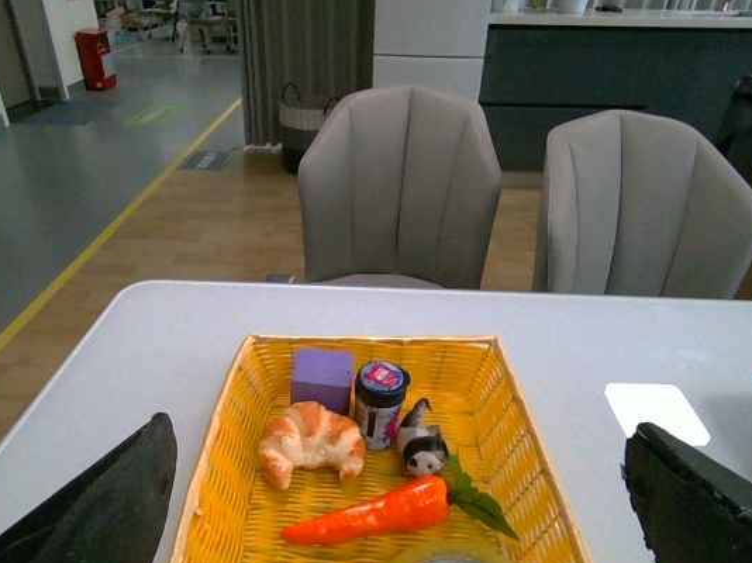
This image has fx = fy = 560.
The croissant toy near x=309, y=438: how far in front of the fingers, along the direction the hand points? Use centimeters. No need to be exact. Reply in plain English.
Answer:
The forward distance from the fingertips along the approach axis to the croissant toy near x=309, y=438 is 31 centimeters.
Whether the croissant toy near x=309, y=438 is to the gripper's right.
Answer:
no
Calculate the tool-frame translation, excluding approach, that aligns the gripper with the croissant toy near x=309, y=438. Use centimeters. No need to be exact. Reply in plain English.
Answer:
Aligning the claw with the croissant toy near x=309, y=438 in the end effector's frame takes 4 centimeters left and 28 centimeters down.
